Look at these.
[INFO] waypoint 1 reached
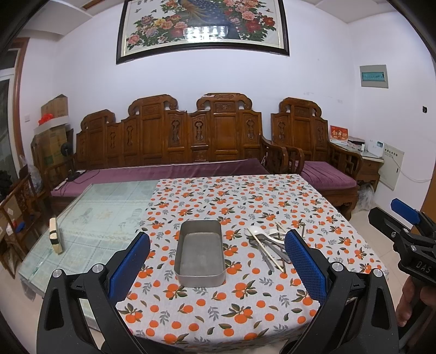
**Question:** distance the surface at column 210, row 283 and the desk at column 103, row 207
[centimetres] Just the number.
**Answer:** 64.5

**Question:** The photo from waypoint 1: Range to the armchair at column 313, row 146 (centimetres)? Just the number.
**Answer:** 154.0

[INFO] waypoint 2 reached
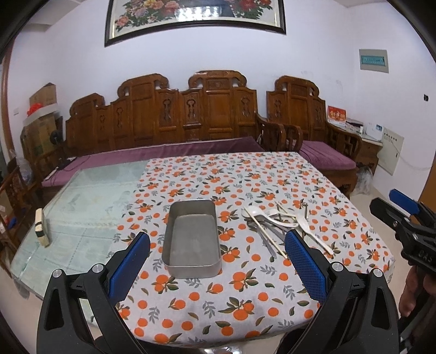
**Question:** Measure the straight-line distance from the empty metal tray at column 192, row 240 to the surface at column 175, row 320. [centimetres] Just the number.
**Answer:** 21.1

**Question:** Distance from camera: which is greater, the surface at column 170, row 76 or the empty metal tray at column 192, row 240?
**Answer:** surface at column 170, row 76

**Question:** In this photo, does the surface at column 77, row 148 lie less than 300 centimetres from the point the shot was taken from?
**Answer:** yes

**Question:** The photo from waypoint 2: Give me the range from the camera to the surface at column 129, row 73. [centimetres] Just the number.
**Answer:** 117.1

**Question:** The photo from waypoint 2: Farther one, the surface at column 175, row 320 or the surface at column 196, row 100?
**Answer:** surface at column 196, row 100

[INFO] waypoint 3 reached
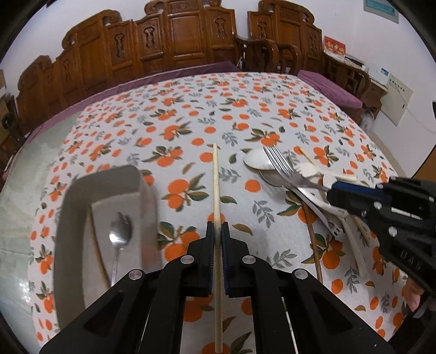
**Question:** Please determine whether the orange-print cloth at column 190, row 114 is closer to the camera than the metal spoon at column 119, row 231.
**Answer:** no

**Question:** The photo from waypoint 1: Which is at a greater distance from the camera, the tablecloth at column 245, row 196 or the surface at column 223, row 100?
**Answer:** surface at column 223, row 100

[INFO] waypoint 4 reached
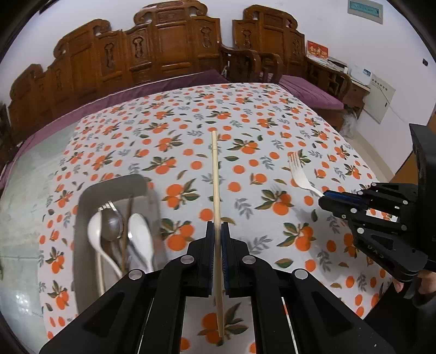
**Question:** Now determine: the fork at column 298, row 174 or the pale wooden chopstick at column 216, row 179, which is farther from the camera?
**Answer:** fork

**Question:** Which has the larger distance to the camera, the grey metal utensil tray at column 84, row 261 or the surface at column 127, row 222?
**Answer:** surface at column 127, row 222

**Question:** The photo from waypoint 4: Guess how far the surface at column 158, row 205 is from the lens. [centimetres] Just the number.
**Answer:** 25.2

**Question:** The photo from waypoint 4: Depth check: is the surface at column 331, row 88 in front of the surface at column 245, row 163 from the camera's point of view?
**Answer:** no

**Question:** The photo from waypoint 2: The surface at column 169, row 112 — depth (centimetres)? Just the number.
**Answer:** 135.8

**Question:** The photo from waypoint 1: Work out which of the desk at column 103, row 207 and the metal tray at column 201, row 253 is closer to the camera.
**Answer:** metal tray

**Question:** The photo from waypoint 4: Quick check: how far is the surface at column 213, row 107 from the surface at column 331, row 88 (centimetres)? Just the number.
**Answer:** 117.0

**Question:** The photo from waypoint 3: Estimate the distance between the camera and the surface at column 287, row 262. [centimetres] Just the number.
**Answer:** 15.9

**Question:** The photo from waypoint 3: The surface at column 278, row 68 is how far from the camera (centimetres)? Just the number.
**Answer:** 69.7

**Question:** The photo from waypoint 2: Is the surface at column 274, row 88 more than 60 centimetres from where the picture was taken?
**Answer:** yes

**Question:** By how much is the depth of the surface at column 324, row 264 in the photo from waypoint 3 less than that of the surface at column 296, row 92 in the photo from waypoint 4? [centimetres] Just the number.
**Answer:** 63.2

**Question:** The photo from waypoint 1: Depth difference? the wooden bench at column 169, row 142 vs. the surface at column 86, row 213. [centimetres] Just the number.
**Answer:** 89.0

